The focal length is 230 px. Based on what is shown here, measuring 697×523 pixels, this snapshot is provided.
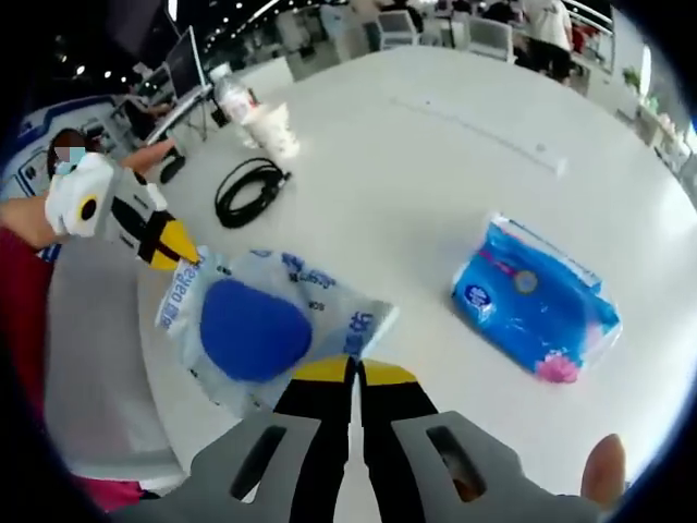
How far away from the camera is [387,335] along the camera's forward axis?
15.8 centimetres

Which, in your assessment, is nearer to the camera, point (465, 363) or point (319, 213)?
point (465, 363)

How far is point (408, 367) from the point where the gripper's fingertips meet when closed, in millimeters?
37

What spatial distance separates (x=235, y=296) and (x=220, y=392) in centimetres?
8.6

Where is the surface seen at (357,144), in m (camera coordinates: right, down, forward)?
(0.006, -0.151, 0.284)

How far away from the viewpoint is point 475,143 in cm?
23.9

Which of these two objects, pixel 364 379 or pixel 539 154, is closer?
pixel 364 379

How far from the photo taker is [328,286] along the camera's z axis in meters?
0.163

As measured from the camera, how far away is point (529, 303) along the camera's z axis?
5.04 inches

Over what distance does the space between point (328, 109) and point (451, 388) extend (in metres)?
0.460

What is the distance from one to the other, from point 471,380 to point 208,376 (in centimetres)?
20.8

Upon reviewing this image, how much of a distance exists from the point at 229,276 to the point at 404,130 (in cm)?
28.4

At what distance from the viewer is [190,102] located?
43.9 cm

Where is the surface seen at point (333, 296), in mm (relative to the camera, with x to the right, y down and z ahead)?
(-13, 27, 157)

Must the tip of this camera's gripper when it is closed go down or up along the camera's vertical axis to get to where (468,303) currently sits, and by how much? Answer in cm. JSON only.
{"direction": "up", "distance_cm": 2.4}

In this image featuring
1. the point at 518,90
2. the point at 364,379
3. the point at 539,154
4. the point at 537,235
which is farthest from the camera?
the point at 518,90

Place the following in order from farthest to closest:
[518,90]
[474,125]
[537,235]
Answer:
[518,90] > [474,125] > [537,235]

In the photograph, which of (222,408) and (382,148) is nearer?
(222,408)

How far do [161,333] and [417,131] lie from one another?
17.05 inches

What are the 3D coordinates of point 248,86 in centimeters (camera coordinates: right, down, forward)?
(-86.7, -141.4, 138.5)

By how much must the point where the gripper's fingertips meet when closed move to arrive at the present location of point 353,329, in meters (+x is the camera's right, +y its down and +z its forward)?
(-0.011, -0.011, 0.008)

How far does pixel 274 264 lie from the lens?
0.619ft

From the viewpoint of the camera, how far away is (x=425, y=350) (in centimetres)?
14.6

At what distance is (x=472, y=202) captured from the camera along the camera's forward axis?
196 mm

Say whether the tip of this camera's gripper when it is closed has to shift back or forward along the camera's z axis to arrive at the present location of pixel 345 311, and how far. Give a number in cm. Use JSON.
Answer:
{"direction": "forward", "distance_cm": 1.9}

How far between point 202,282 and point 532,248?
0.929ft

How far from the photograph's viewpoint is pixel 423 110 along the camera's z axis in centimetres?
30.2
